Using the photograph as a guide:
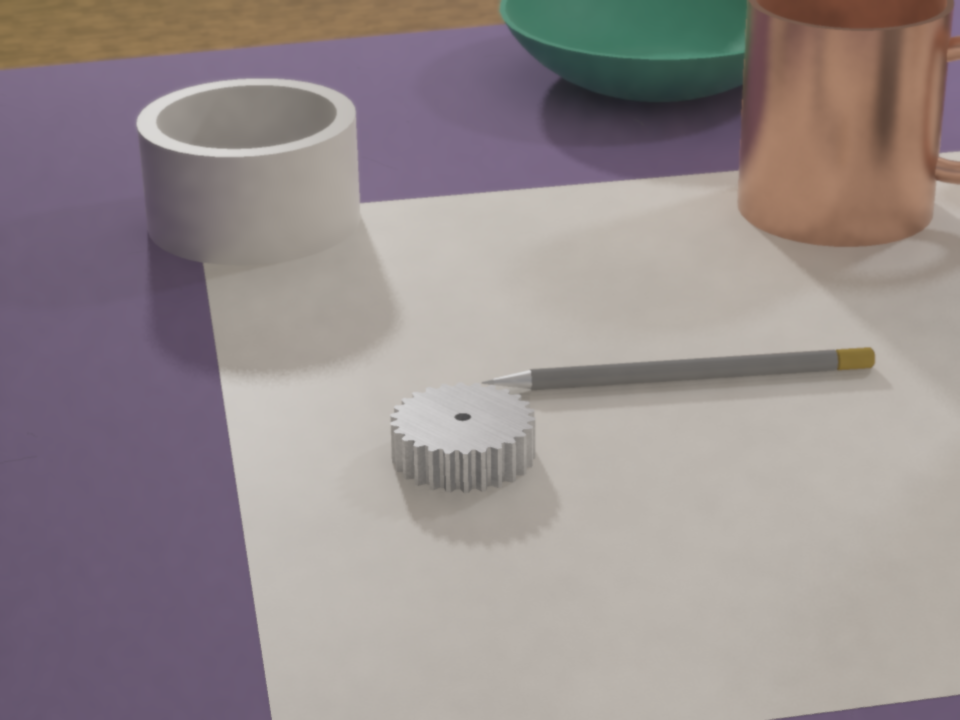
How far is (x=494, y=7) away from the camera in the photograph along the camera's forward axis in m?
3.566

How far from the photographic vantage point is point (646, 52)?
1032mm

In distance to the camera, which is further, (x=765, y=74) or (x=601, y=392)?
(x=765, y=74)

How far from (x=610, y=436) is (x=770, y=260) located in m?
0.160

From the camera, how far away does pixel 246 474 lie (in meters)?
0.668

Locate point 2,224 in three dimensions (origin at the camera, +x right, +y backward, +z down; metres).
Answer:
(-0.206, -0.857, -0.059)

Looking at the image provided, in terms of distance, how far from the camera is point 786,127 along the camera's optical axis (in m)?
0.810

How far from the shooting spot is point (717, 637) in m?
0.582

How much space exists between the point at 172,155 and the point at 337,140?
67 millimetres

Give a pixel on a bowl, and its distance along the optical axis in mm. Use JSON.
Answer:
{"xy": [635, 38], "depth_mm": 1047}

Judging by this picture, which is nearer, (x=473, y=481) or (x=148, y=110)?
(x=473, y=481)

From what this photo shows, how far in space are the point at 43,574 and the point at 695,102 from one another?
47.5 cm

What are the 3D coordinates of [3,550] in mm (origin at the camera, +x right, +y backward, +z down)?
(-151, -629, 60)

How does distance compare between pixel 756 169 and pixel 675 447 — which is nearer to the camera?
pixel 675 447

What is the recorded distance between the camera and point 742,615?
0.592 metres

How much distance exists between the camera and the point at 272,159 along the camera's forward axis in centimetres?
79.6

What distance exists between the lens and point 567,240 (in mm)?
833

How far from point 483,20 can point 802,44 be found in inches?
108.47

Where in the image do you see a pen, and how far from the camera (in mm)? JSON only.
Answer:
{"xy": [689, 369], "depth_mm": 717}
